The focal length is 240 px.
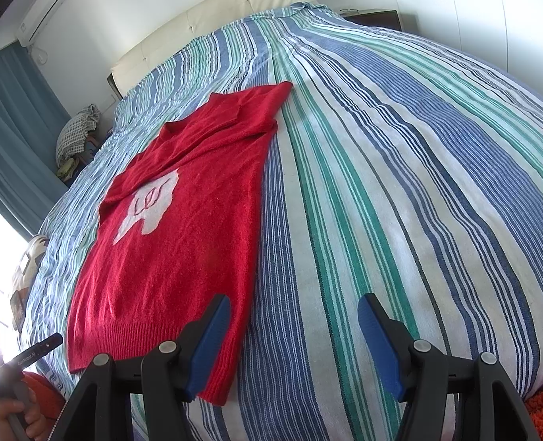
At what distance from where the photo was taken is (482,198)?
0.397ft

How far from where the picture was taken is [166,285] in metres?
0.187

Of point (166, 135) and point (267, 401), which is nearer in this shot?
point (267, 401)

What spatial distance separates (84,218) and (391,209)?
0.652m

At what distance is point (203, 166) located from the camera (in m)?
0.290

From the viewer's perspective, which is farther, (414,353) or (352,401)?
(352,401)

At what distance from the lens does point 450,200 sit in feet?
0.439

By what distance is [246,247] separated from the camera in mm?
177

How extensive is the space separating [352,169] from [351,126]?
2.69 inches

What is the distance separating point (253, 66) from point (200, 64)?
2.512 ft

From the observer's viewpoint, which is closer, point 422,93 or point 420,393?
point 420,393

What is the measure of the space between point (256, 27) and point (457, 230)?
1.489m

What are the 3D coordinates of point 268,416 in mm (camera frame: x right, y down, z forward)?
(-5, 114, 110)

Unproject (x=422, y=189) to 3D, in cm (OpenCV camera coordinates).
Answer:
(10.6, -2.4, 14.9)

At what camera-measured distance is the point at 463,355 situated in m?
0.080

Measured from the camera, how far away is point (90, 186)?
2.219 ft

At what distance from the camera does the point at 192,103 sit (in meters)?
0.604

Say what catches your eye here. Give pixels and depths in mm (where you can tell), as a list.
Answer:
- sweater [179, 248]: 210 mm
- headboard [218, 14]
